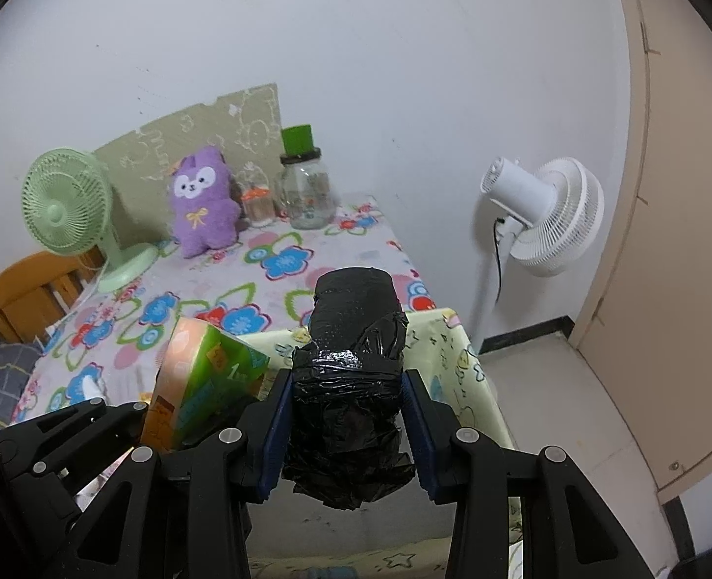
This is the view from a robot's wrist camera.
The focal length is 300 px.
Looking through the camera, the green tissue pack near column 206, row 382 is about 11.0 cm away.
Seen from the camera, of the surface at column 288, row 354 and the surface at column 388, row 412 the further one is the surface at column 288, row 354.
Of the two, the surface at column 587, row 389 and the surface at column 322, row 464, the one nearest the camera is the surface at column 322, row 464.
